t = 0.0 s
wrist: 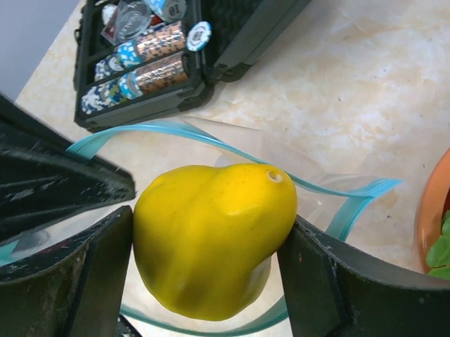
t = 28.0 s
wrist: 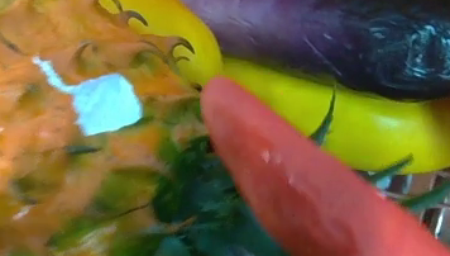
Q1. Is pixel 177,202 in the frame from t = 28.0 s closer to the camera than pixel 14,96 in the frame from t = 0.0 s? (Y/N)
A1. Y

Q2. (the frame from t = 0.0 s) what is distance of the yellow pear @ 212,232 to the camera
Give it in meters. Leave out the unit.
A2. 0.108

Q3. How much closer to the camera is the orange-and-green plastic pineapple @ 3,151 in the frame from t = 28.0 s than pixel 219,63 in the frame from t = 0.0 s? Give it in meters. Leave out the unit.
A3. 0.222

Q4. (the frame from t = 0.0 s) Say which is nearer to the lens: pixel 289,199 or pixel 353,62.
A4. pixel 289,199

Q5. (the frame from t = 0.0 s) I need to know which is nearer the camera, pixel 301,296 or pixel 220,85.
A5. pixel 301,296

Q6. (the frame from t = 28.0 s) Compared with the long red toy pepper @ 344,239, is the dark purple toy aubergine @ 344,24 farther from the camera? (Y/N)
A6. Y

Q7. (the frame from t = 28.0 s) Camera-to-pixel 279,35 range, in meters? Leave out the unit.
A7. 0.219

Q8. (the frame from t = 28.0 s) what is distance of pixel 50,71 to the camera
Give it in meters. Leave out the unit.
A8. 0.125

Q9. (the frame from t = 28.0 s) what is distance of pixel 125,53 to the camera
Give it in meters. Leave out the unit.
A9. 0.134

